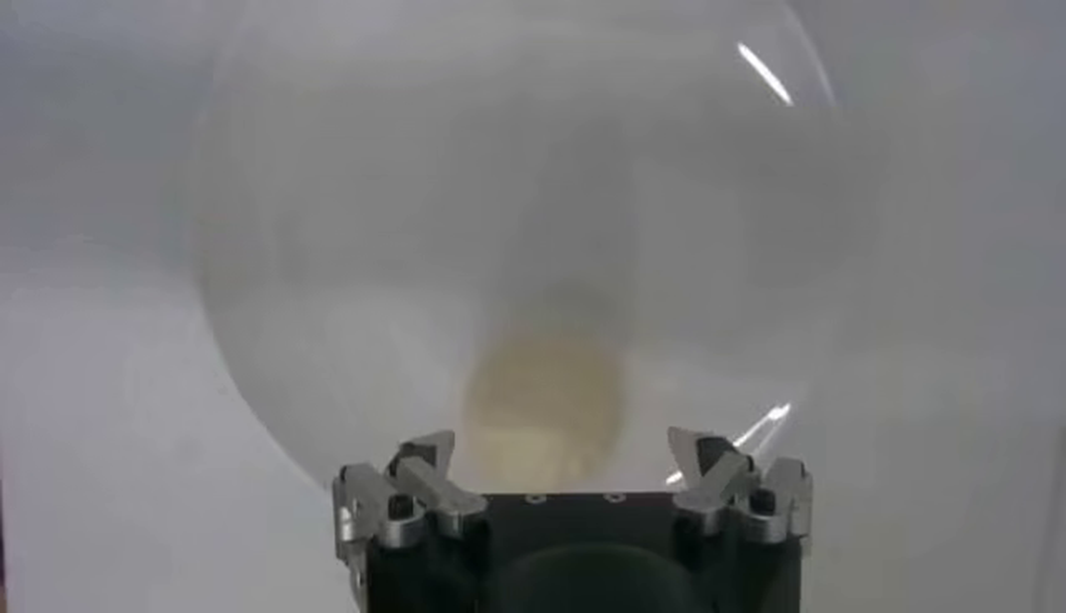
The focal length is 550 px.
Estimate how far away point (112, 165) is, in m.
0.244
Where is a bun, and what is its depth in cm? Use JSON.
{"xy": [542, 400], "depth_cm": 28.4}
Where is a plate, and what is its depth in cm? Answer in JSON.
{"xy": [417, 217], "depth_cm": 26.3}
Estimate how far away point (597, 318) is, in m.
0.284
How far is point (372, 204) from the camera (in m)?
0.259
